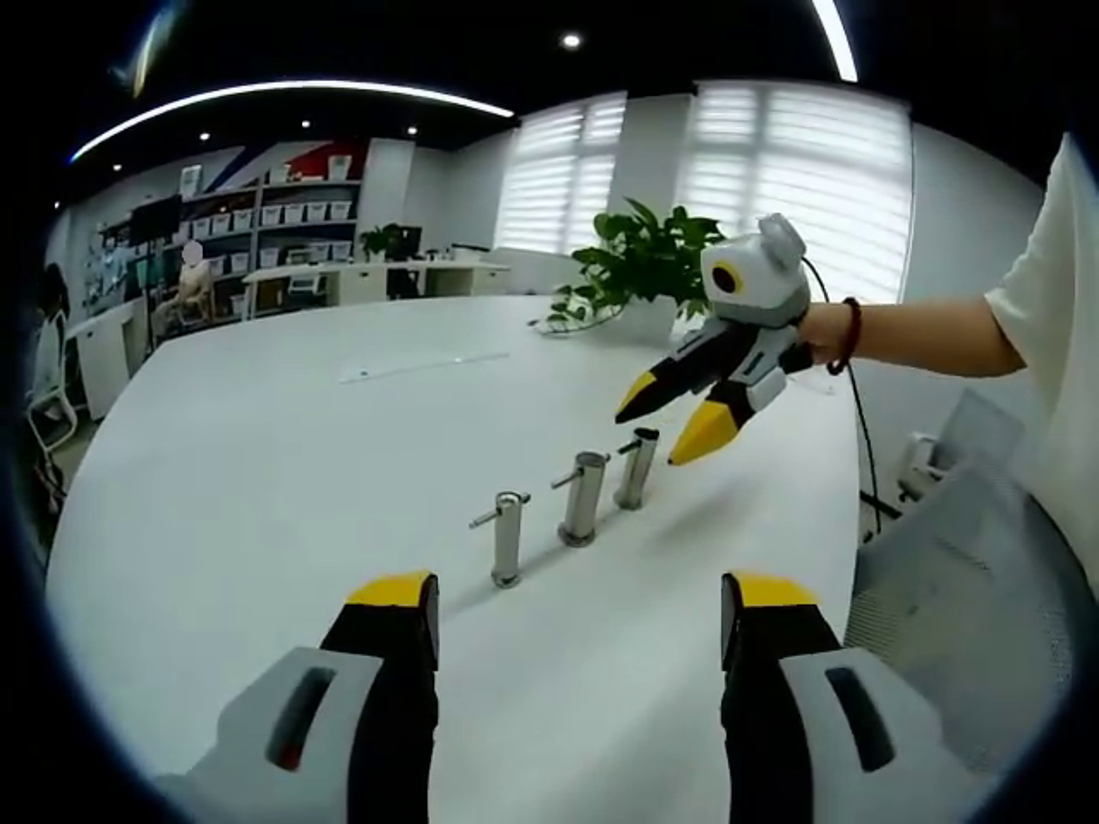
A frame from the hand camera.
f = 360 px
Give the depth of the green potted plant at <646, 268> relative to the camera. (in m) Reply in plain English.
From where the picture was taken, the green potted plant at <646, 268> is about 0.769 m away.
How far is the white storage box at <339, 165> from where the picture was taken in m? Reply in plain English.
Along the camera's viewing axis, the white storage box at <339, 165> is 3.086 m out.
